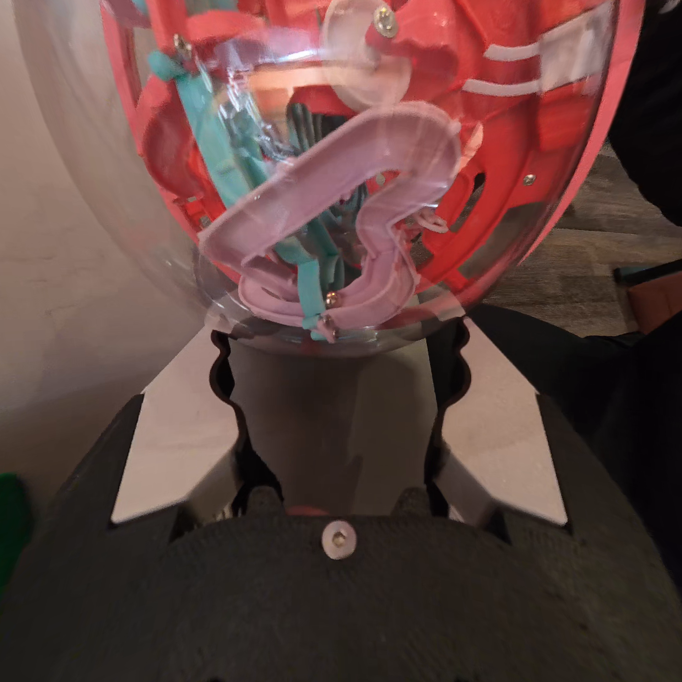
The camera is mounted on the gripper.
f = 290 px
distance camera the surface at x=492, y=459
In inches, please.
The camera is 2.6 inches from the surface at x=492, y=459.
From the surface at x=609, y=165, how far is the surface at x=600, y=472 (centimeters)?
Around 247.0 centimeters.
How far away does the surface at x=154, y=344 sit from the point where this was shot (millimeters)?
That's 162 millimeters.
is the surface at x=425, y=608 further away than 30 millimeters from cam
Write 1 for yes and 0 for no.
1
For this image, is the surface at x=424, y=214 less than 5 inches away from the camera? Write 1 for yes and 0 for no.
1
